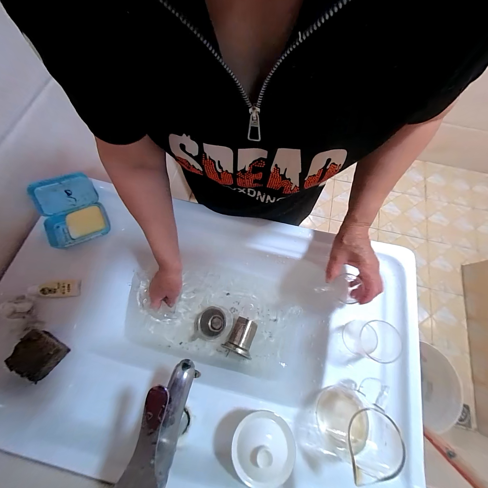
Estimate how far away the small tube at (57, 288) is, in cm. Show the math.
Opposite edges: (26, 291), (80, 287)
Physical size ~ 10.8 cm
Apparent size = sqrt((80 - 26)**2 + (291 - 287)**2) = 54 px
Focal length ~ 210 px
Depth = focal length * physical size / apparent size = 210 * 10.8 / 54 = 42.0 cm
